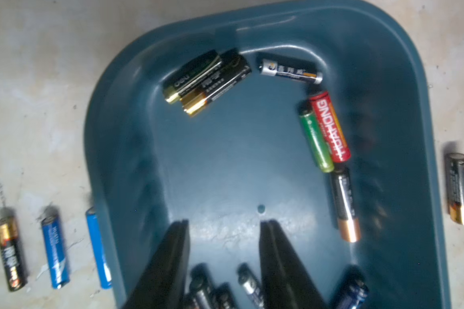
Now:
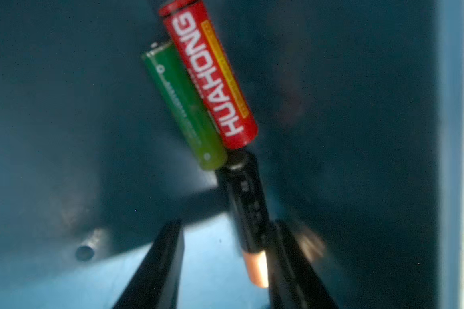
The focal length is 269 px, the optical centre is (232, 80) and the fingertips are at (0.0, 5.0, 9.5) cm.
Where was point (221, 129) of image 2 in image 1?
[333, 151]
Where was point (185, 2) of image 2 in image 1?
[323, 95]
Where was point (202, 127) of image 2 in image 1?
[324, 150]
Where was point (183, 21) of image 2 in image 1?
[322, 103]
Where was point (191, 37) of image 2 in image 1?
[324, 109]
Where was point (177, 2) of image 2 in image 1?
[319, 95]
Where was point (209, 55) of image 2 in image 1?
[331, 117]
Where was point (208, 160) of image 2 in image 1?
[325, 166]
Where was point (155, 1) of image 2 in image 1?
[309, 94]
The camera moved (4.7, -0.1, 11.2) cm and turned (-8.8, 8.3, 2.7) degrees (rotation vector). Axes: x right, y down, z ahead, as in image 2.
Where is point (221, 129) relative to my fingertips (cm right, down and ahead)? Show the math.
In image 1: (333, 151)
Lens distortion: small
With the camera's turn undone = (333, 151) rotated by (8.8, -8.3, -2.7) degrees = (291, 103)
Disparity in x = 291 - 221 = 70 px
Pixels from centre = 291 - 232 = 59 px
Depth = (focal length * move right - pixels from centre * move ahead) / disparity = (269 * 4.7 - 59 * 11.2) / 70 = (1264.3 - 660.8) / 70 = 603.5 / 70 = 8.6 cm
Right of the camera ≈ -0.4 cm
Down from the camera ≈ 1.4 cm
Offset = (right, down, depth) - fingertips = (-0.4, 1.4, 8.6) - (0.0, 5.0, 9.5) = (-0.4, -3.6, -0.9) cm
Between the fingers? no
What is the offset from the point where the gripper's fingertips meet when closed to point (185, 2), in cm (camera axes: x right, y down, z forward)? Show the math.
In image 1: (323, 95)
Lens distortion: small
With the camera's turn undone = (323, 95) rotated by (8.8, -8.3, -2.7) degrees = (281, 50)
Disparity in x = 281 - 185 = 96 px
Pixels from centre = 281 - 232 = 49 px
Depth = (focal length * move right - pixels from centre * move ahead) / disparity = (269 * 4.7 - 49 * 11.2) / 96 = (1264.3 - 548.8) / 96 = 715.5 / 96 = 7.5 cm
Right of the camera ≈ -1.3 cm
Down from the camera ≈ -2.0 cm
Offset = (right, down, depth) - fingertips = (-1.3, -2.0, 7.5) - (0.0, 5.0, 9.5) = (-1.3, -7.0, -2.0) cm
Between the fingers? no
